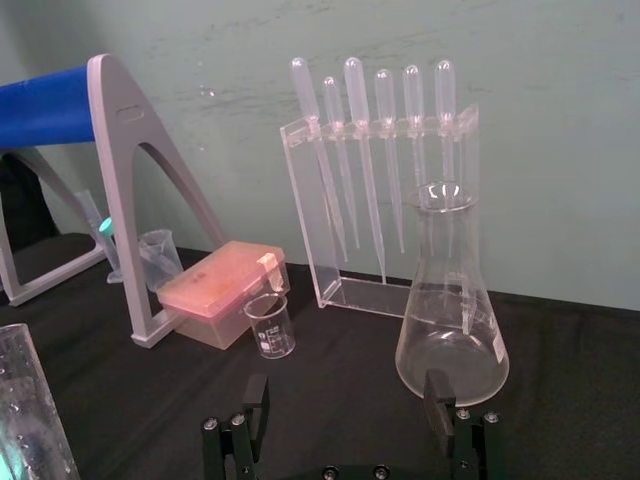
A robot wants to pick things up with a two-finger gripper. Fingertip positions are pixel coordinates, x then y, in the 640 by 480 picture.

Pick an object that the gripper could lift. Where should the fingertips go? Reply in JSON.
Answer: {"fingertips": [[242, 340], [303, 319]]}

